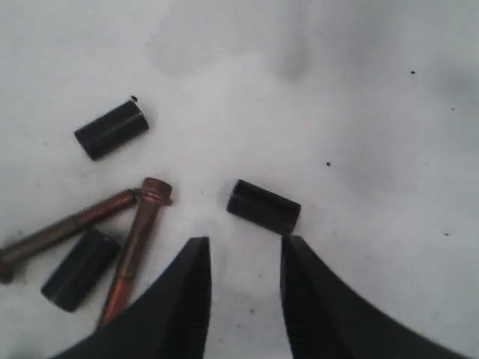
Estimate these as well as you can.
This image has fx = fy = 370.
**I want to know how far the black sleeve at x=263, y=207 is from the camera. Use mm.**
178 mm.

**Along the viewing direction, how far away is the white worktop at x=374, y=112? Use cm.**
21.9 cm.

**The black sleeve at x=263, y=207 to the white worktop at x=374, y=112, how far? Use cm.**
9.4 cm.

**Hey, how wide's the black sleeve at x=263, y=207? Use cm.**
1.7 cm.

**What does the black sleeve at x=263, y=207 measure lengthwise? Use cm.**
3.4 cm.

